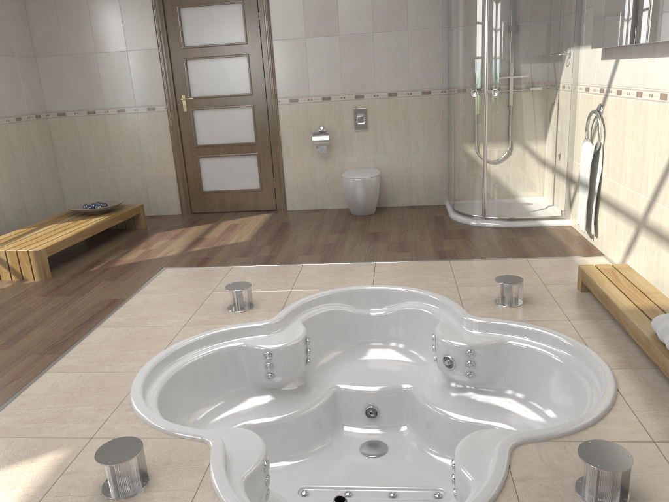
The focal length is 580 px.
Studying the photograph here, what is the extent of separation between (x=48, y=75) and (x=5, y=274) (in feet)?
7.78

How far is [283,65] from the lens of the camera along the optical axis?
528 cm

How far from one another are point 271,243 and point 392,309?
1491 mm

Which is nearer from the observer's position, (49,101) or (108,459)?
(108,459)

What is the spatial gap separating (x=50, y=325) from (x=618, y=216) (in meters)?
3.41

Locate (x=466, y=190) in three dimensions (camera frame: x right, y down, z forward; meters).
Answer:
(1.08, -0.50, 4.77)

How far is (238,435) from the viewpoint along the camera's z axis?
2216mm

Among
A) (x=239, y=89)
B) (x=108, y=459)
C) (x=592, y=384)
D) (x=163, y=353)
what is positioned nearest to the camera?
(x=108, y=459)

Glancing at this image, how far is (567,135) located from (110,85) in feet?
13.4

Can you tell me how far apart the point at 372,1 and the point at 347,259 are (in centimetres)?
245

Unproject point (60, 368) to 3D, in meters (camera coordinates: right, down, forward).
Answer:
(-1.29, 0.56, 2.73)

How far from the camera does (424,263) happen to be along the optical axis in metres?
3.89

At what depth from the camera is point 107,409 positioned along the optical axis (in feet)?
7.74

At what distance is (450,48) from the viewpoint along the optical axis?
4880mm

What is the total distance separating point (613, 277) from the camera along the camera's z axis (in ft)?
9.97

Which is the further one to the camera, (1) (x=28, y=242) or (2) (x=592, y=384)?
(1) (x=28, y=242)

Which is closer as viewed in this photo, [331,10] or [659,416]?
[659,416]

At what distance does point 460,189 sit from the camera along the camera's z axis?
4833mm

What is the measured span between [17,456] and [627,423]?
7.17 ft

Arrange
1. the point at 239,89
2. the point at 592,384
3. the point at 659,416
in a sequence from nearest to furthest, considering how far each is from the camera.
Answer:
1. the point at 659,416
2. the point at 592,384
3. the point at 239,89

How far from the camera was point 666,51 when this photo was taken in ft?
9.42

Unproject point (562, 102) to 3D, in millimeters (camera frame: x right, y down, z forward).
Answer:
(1696, -1107, 4314)

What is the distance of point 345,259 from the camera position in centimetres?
406
